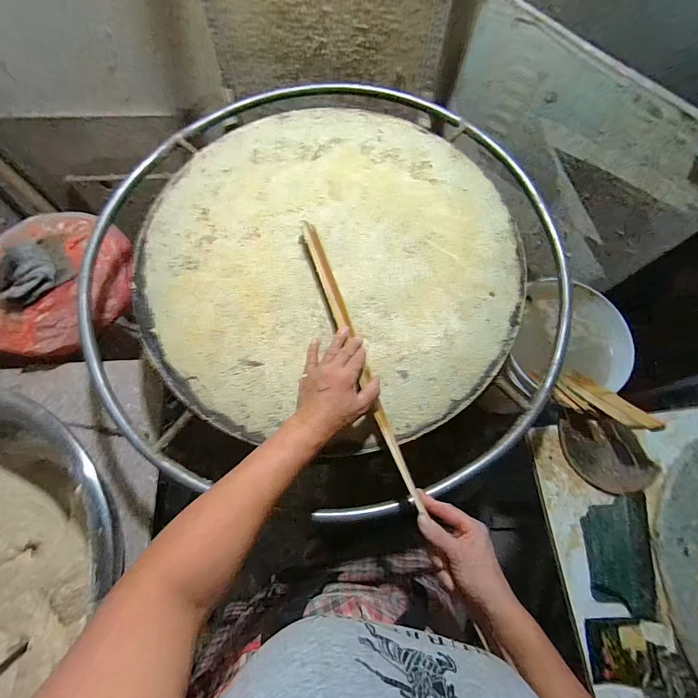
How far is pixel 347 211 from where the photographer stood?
596mm

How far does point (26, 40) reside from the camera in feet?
2.347

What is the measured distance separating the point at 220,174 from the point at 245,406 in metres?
0.426

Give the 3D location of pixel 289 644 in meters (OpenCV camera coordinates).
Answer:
(-0.040, 0.199, 0.230)

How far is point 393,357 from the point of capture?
522 millimetres

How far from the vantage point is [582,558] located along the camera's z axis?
1.973 feet

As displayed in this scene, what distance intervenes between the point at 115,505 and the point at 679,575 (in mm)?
1004

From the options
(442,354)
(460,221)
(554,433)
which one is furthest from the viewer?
(554,433)

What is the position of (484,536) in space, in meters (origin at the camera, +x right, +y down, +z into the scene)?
(0.158, 0.220, 0.400)

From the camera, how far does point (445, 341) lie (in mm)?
528

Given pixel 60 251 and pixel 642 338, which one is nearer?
pixel 60 251

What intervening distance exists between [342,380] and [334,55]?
763 mm

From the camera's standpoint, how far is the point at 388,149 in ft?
2.097

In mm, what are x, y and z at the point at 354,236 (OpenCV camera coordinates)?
(9, -190, 579)

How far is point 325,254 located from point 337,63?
0.531m

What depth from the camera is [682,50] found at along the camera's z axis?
0.802 m

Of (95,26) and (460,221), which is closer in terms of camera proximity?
(460,221)

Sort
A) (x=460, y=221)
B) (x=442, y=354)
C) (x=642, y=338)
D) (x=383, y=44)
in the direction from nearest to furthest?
(x=442, y=354), (x=460, y=221), (x=383, y=44), (x=642, y=338)

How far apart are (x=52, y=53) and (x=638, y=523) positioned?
1504 mm

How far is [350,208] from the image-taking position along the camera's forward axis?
23.54 inches

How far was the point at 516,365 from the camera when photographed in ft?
2.333

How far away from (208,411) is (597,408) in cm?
70.4

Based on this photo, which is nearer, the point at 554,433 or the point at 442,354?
the point at 442,354
